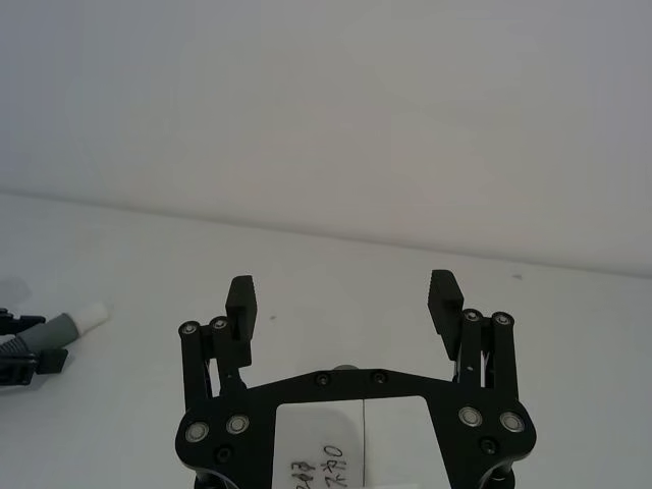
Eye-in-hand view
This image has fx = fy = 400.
- depth of the spot at <262, 443> (mm): 103
- camera range to the spot at <447, 176> (mm): 461
- farther from viewpoint the spot at <304, 199> vs the spot at <574, 122>: spot at <304, 199>
- the spot at <632, 240> distance from viewpoint (mm): 460
- sensor-to-spot at <115, 285> distance (mm): 395
- distance camera to the spot at <469, 160> (mm): 447
- est. distance the spot at <262, 443> to the spot at <447, 176> (mm): 411
